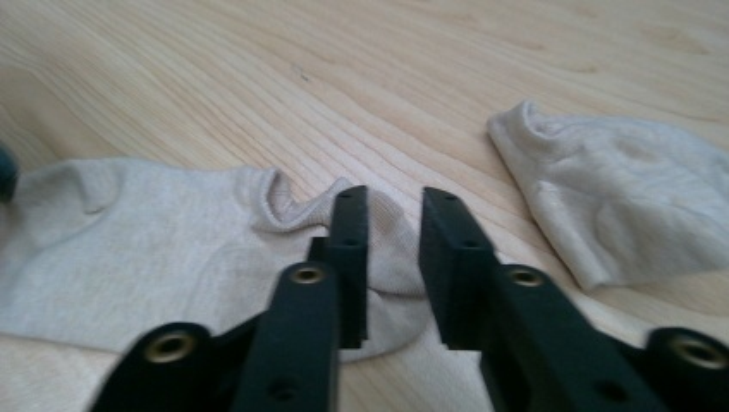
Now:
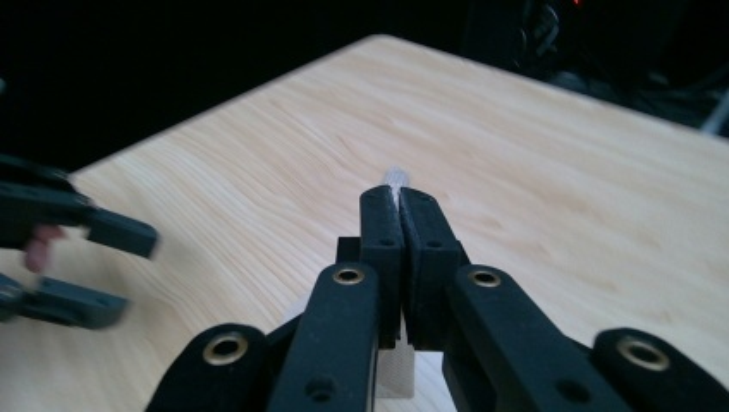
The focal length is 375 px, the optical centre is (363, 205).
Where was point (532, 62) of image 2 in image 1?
out of view
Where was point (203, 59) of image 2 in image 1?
out of view
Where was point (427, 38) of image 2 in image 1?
out of view
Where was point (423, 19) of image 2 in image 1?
out of view
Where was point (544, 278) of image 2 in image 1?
[471, 42]
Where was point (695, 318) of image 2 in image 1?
[621, 71]
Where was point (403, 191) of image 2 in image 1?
on the gripper
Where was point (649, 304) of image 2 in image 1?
[578, 61]
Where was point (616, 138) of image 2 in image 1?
out of view
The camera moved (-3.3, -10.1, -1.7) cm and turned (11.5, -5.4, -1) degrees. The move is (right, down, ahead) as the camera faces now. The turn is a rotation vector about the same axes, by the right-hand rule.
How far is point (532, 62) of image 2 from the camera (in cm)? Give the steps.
Match in image 1: out of view, so can't triangulate
Depth by eye ~ 155.8 cm
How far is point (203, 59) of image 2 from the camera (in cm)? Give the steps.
Match in image 1: out of view, so can't triangulate
Depth by eye ~ 105.5 cm
